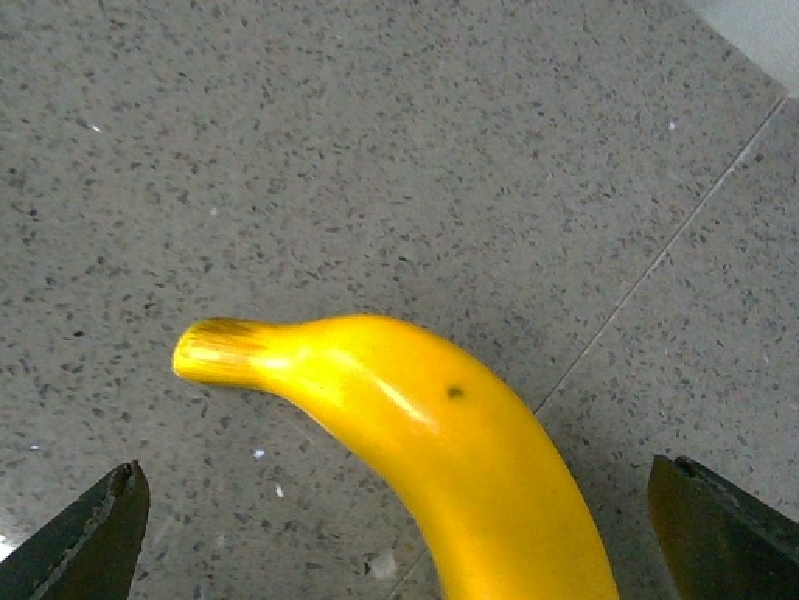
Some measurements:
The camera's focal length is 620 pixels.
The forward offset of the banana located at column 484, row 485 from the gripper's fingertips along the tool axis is 0.9 inches.
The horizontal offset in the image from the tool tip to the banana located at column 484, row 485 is 1.0 inches to the right.
